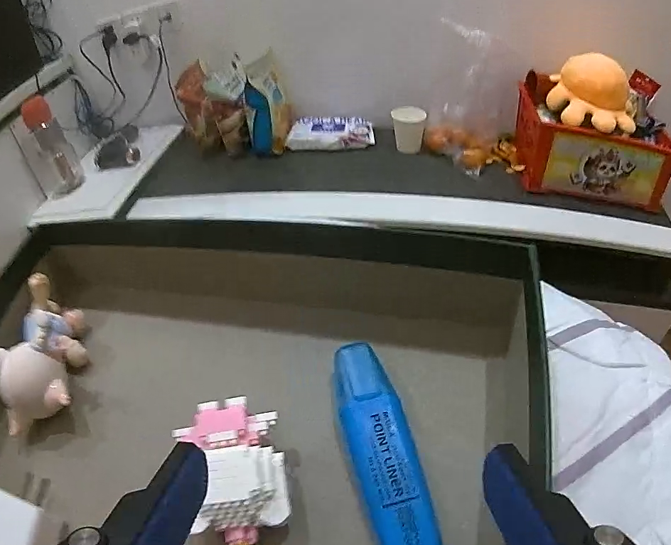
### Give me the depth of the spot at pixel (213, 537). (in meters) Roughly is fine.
Roughly 0.15m.

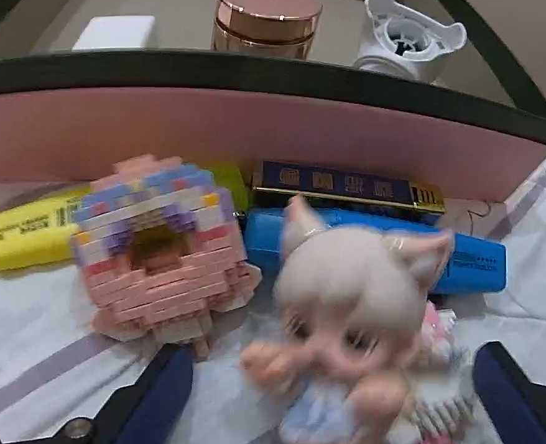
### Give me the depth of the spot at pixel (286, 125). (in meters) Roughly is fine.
Roughly 0.13m.

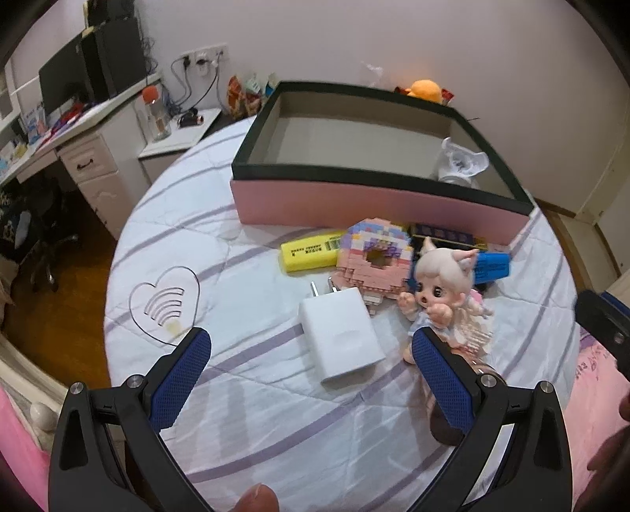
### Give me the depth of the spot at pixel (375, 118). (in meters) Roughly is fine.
Roughly 0.33m.

